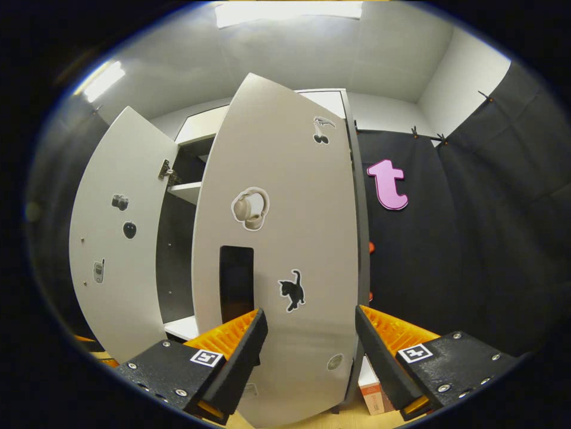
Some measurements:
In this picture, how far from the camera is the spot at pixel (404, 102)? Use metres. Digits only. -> 1.34
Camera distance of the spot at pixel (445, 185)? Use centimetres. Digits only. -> 66
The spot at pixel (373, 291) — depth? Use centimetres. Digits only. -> 63
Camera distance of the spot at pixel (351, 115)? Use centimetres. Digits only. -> 36
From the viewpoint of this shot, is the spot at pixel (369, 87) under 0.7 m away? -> No.
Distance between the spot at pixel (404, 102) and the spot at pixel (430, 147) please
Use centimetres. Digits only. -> 116
